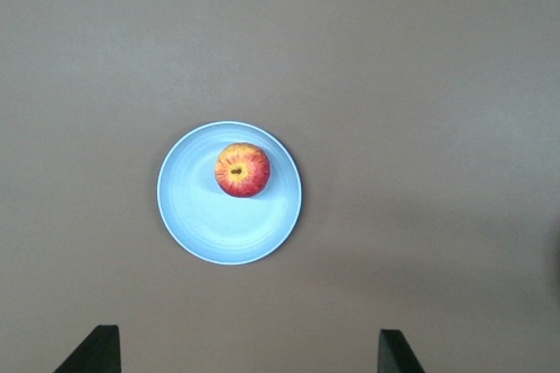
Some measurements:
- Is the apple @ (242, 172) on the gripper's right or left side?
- Left.
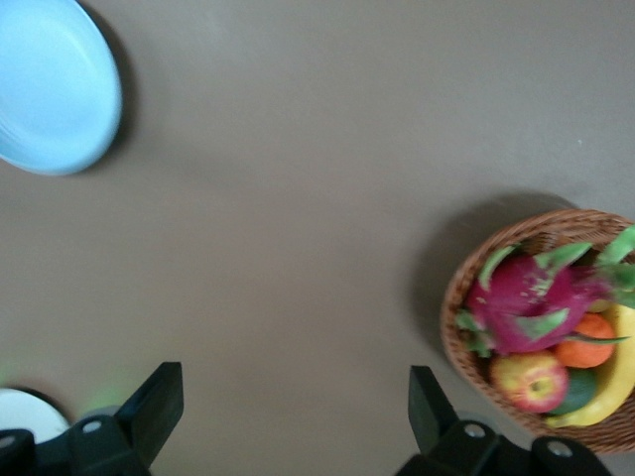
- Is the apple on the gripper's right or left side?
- Right.
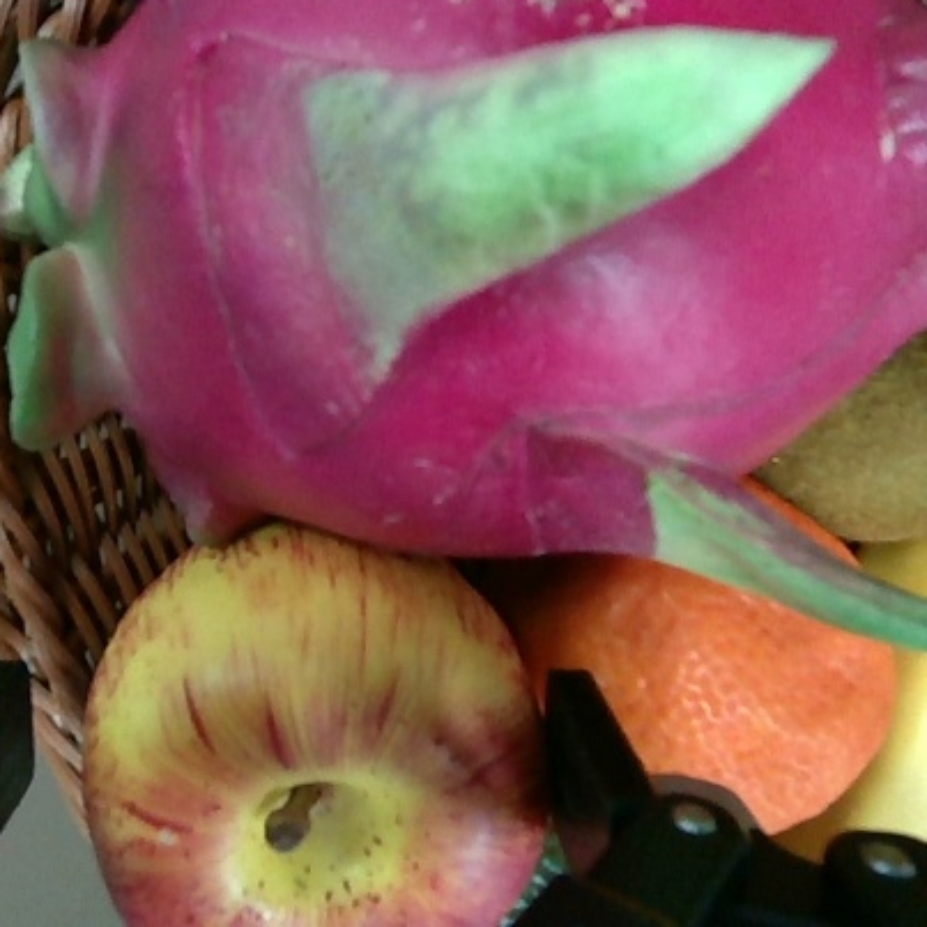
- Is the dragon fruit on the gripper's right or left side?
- Right.
